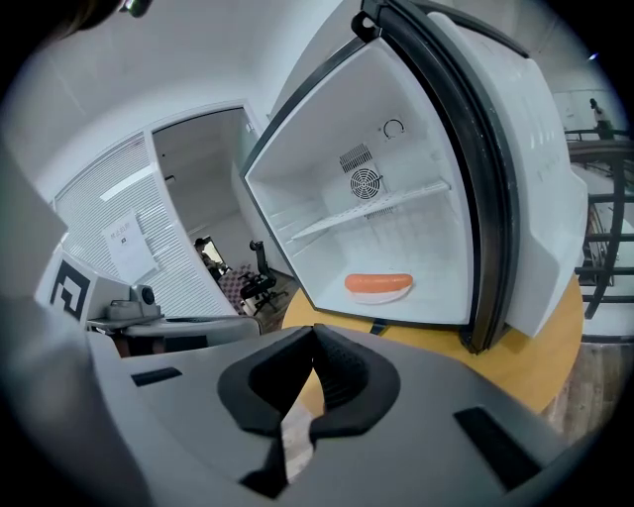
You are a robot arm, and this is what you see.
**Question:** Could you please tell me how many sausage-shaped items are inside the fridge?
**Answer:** There is one sausage-shaped item inside the fridge.

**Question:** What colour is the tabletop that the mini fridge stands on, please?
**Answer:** Yellowish wood colour

**Question:** Can you tell how far the sausage at (x=378, y=283) is from the camera? A rough figure will do.
**Answer:** About 34 centimetres from the camera.

**Question:** How far away does point (x=245, y=122) sit from the point where this was shot? A rough figure will do.
**Answer:** Its depth is about 114 centimetres.

**Question:** What's the z-distance of point (x=256, y=282) from the camera? A rough figure will do.
**Answer:** The camera is 231 centimetres from point (x=256, y=282).

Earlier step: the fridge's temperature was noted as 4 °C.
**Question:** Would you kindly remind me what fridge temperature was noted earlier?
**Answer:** 4 °C

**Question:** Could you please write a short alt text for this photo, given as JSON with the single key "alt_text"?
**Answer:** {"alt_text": "Wrist-camera view of a gripper in front of an open mini fridge with a food item inside, standing on a table in a room."}

**Question:** Find which of point (x=325, y=131) and point (x=367, y=217) lies farther from the camera.
**Answer:** Point (x=367, y=217) is farther.

